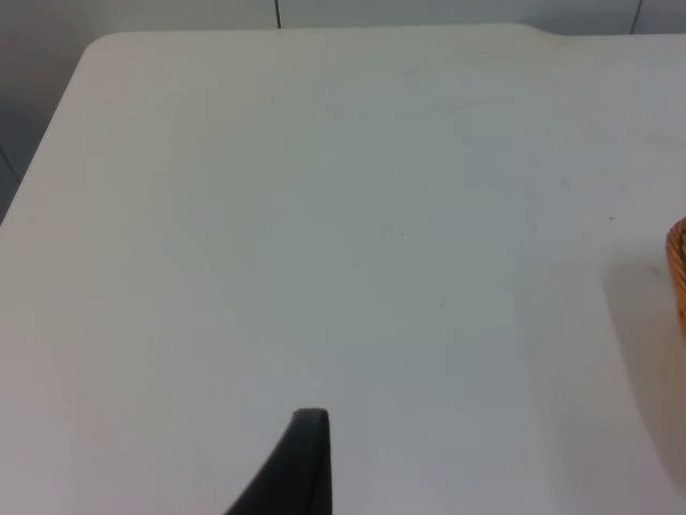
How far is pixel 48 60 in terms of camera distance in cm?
83.7

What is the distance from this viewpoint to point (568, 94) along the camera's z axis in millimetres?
677

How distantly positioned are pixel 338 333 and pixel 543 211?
0.215m

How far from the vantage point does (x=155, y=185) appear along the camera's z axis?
0.596 metres

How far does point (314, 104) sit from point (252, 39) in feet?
0.489

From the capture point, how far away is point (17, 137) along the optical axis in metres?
0.917

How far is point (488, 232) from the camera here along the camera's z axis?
1.805 ft

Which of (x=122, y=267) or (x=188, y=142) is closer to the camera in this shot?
(x=122, y=267)

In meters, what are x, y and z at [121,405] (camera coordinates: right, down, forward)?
(-0.152, 0.092, 0.448)

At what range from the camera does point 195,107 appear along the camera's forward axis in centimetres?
67.4

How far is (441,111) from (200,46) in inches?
11.45

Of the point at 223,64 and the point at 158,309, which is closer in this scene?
the point at 158,309

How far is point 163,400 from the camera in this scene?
44.9 centimetres

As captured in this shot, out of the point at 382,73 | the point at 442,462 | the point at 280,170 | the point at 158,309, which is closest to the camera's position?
the point at 442,462

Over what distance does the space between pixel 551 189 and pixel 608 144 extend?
90mm

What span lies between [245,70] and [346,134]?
0.159 meters

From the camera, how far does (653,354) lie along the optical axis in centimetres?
46.8

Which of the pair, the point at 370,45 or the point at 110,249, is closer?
the point at 110,249

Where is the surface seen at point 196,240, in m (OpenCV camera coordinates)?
(-0.125, -0.024, 0.549)

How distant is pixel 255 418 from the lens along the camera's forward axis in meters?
0.439

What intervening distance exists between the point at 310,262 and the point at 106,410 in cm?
18.6

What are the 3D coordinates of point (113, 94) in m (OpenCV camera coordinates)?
(-0.244, -0.182, 0.691)

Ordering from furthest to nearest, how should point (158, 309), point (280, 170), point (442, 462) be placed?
1. point (280, 170)
2. point (158, 309)
3. point (442, 462)
